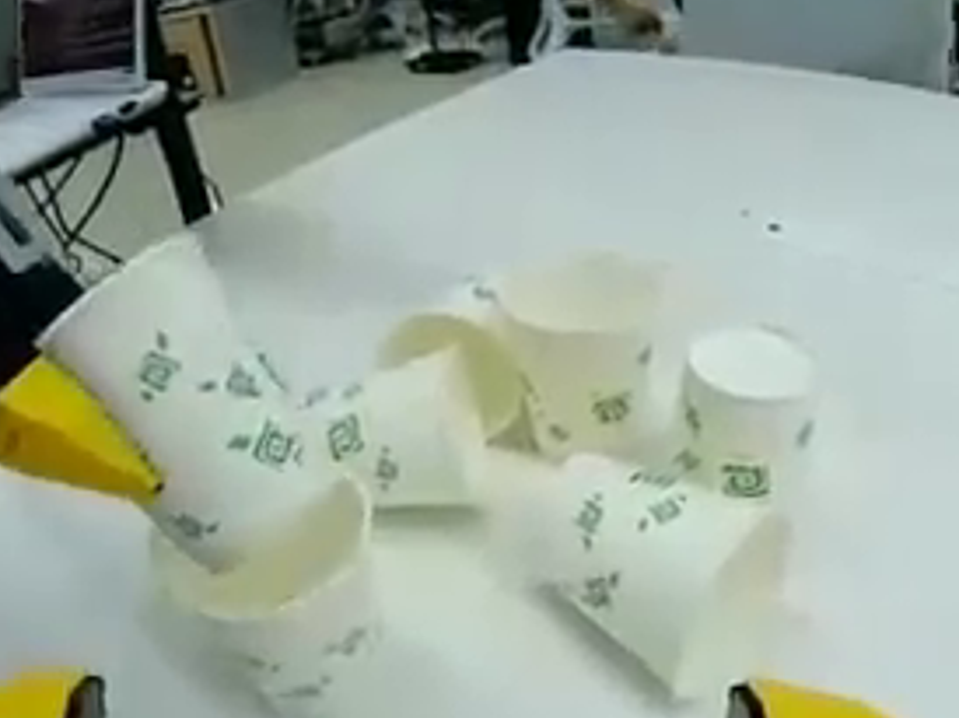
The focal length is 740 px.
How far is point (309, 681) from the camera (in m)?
0.236
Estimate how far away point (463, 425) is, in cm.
32.3
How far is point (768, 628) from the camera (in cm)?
24.7
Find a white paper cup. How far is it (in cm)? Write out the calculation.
Position in the image: (463, 323)
Edges: (419, 314), (522, 385)
Apparent size = √((522 - 419)² + (385 - 314)²) = 125 px
True size ≈ 6.1 cm
Depth = focal length × true size / apparent size = 740 × 6.1 / 125 = 36.1 cm
